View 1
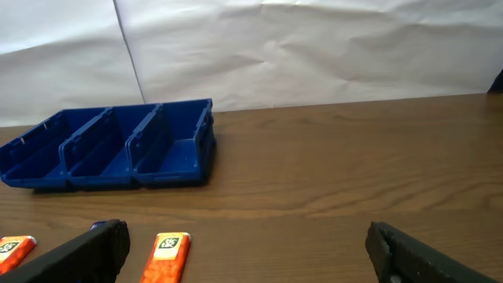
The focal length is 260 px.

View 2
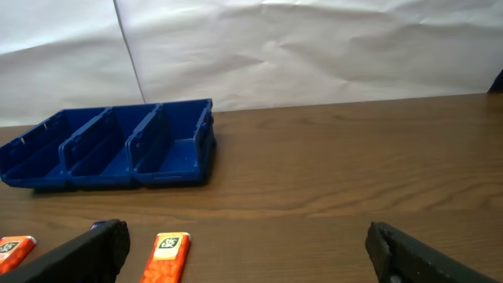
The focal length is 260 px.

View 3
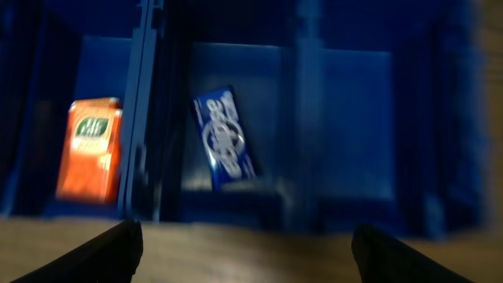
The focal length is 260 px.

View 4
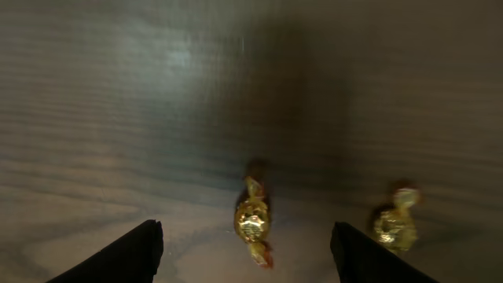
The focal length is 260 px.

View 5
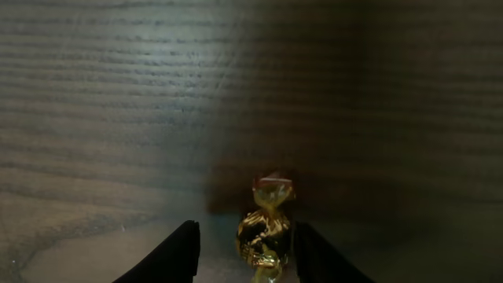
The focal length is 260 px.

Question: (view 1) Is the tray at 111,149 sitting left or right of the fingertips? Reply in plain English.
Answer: Left, no doubt.

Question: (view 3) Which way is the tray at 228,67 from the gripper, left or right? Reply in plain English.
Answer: I'm going with left.

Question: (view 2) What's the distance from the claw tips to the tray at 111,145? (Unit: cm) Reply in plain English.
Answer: Estimated at 44.5 cm.

